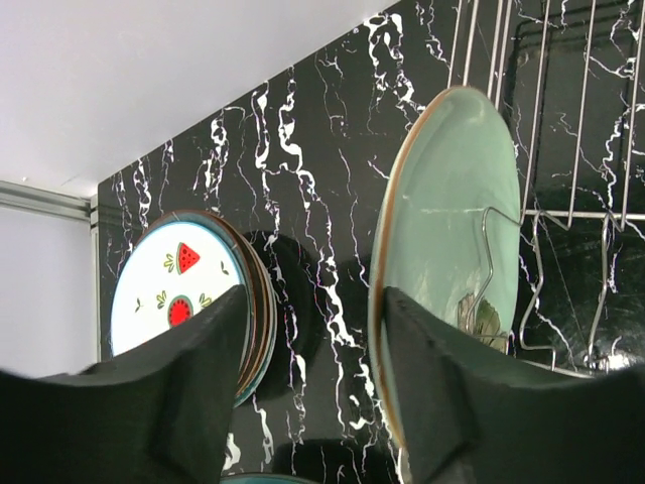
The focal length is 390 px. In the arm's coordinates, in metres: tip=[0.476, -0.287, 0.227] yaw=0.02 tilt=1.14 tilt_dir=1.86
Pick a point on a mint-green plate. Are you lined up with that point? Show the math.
Mint-green plate: pixel (454, 170)
Spot straight below the gripper: (444, 314)
Error right in the image ≈ 0.040 m
Error up in the image ≈ 0.065 m
Image right, in the arm's axes = (cos(yaw), sin(yaw)) = (cos(0.02), sin(0.02)) = (1.000, 0.020)
Image up, in the arm's axes = (-sin(yaw), cos(yaw)) = (-0.020, 1.000)
Move = error right × image right + error up × image up = 0.040 × (1.000, 0.020) + 0.065 × (-0.020, 1.000) = (0.039, 0.066) m
Goal = tip + move = (0.476, -0.287) + (0.039, 0.066) = (0.515, -0.221) m
Length of the move = √(0.039² + 0.066²) = 0.077 m
Lined up (within 0.02 m)? 0.077 ≥ 0.02, so no
